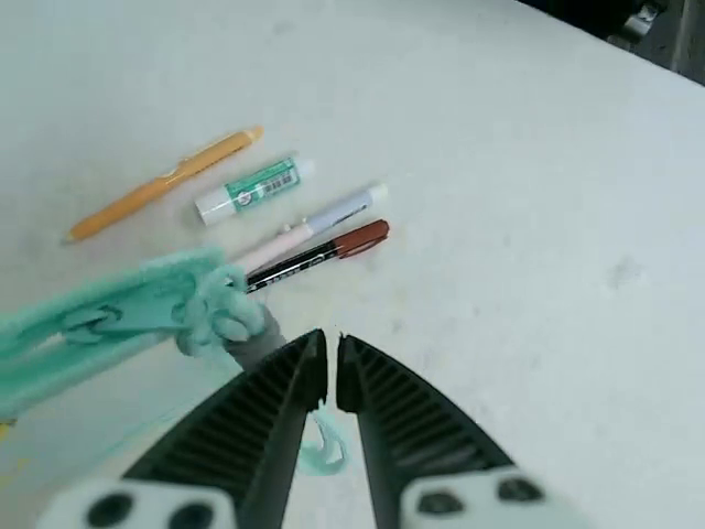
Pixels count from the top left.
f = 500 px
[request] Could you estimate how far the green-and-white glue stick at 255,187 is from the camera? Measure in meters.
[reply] 0.326 meters
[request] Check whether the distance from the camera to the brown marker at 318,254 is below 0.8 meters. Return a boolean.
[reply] true
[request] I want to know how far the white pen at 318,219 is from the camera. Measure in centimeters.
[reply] 33.7 centimeters
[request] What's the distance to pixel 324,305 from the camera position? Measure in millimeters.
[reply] 327 millimeters
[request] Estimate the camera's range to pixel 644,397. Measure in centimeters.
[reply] 34.4 centimeters
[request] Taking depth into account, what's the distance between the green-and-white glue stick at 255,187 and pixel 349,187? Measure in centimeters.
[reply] 6.7 centimeters
